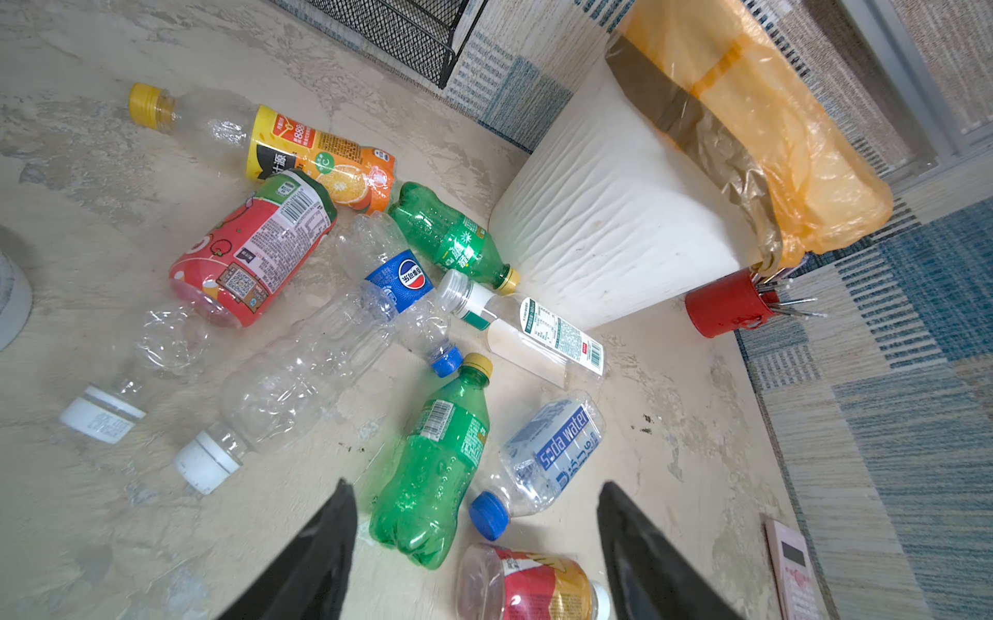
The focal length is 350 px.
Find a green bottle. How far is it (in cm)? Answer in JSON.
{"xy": [415, 511], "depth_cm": 24.4}
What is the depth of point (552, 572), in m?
0.27
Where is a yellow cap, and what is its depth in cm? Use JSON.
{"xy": [143, 104], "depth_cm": 26.7}
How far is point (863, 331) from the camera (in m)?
0.62
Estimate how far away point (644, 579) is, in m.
0.07
